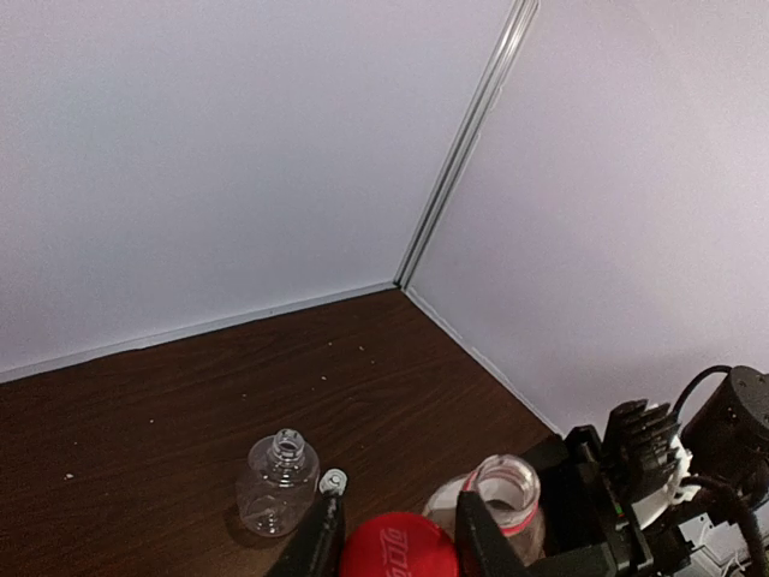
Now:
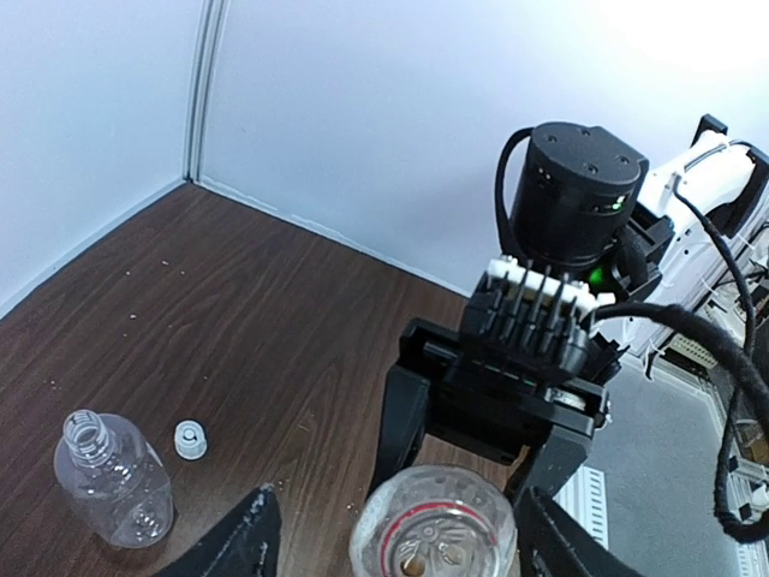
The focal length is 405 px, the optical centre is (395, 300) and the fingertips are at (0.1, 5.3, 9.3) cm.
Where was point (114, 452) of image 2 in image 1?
[299, 466]
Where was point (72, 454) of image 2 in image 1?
[271, 450]
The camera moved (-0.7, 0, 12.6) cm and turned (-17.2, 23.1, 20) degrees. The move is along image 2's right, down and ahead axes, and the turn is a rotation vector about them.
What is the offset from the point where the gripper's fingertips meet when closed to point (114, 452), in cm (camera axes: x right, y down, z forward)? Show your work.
Match in image 1: (299, 466)
Lens distortion: too large to triangulate
Estimated depth ≈ 20.0 cm
Right of the camera ≈ -17.6 cm
Down from the camera ≈ 9.5 cm
From the fingertips = (right, down, depth) - fingertips = (-17.6, 9.5, 20.0) - (0.1, 5.3, 9.3) = (-17.7, 4.2, 10.7) cm
Would closing now pinch that exact spot? no
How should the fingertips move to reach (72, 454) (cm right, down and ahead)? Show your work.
Match in image 1: (271, 450)
Lens distortion: too large to triangulate
Estimated depth ≈ 17.9 cm
Right of the camera ≈ -19.5 cm
Down from the camera ≈ 9.3 cm
From the fingertips = (right, down, depth) - fingertips = (-19.5, 9.3, 17.9) - (0.1, 5.3, 9.3) = (-19.6, 4.0, 8.6) cm
Would closing now pinch that exact spot? no
